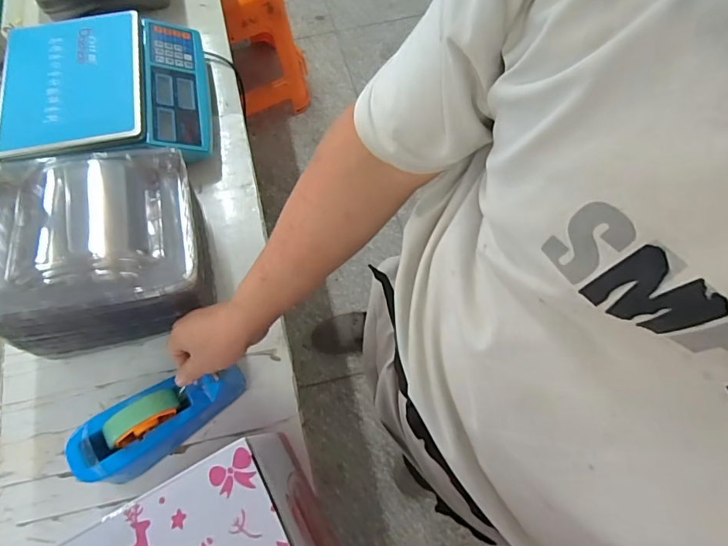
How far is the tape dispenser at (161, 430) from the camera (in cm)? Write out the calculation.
Edge pixels: (70, 471), (244, 374)
Physical span ≈ 24.6 cm
Span in the image = √((244 - 70)² + (471 - 374)²) = 199 px
Focal length ≈ 450 px
Depth = focal length · physical span / span in the image = 450 · 24.6 / 199 = 55.6 cm
